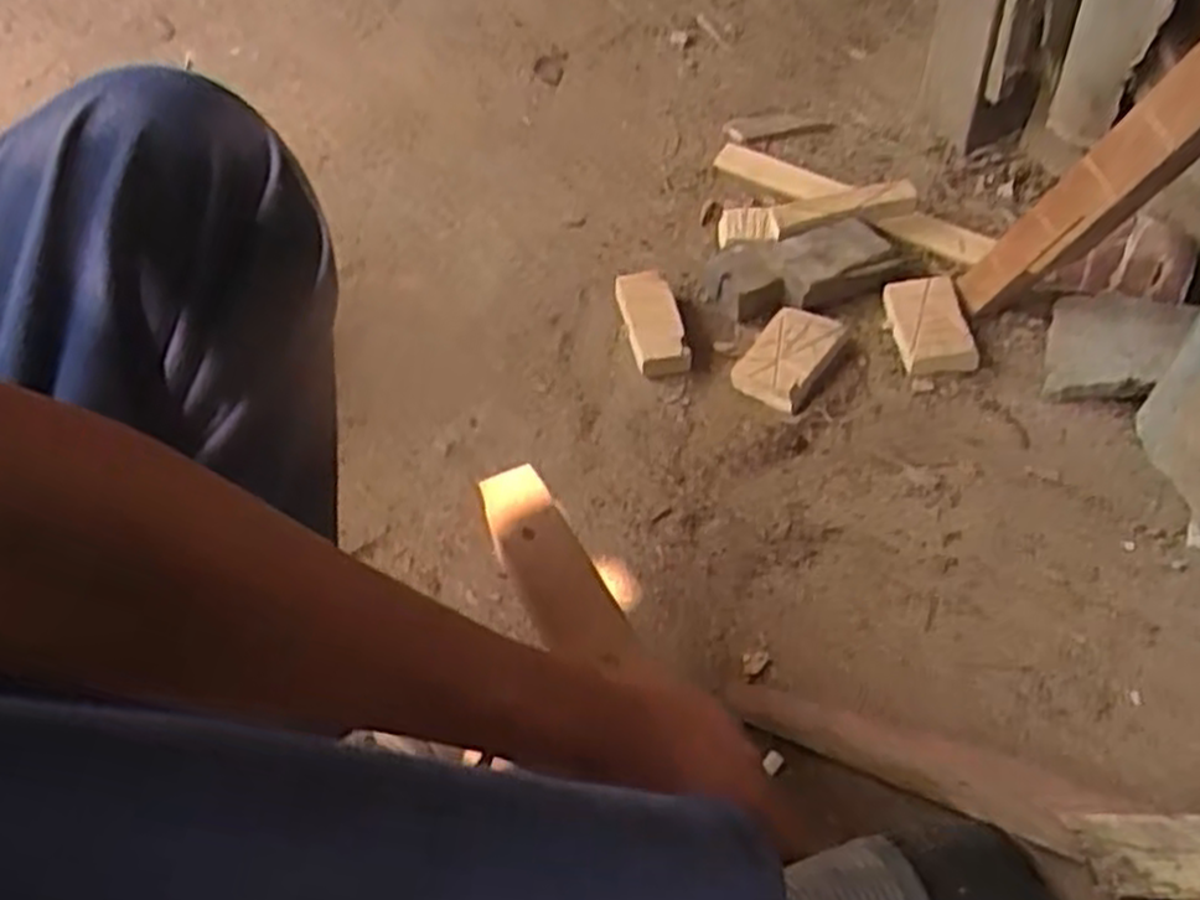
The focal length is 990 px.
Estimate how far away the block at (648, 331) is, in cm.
84.7
